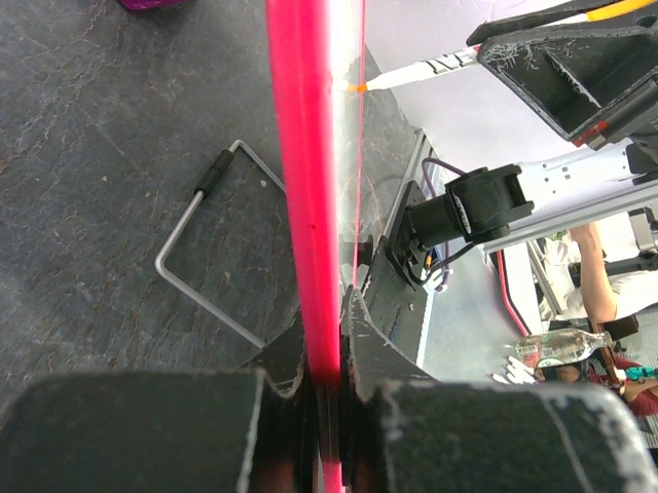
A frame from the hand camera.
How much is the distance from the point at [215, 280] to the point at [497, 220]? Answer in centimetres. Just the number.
34.3
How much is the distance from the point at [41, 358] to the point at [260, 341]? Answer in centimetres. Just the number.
13.4
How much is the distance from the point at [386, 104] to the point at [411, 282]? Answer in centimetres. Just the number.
32.6
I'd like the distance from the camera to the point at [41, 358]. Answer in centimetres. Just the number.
17.8
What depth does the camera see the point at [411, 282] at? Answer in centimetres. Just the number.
50.7
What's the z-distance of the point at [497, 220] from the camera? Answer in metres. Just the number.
0.474
